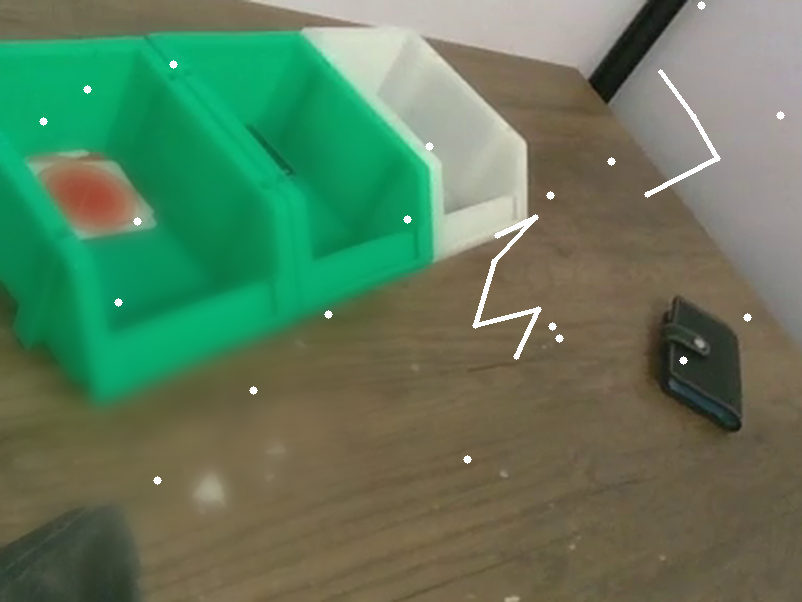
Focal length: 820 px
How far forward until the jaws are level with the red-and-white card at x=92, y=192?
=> 36.1 centimeters
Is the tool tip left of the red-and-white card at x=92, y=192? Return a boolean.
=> False
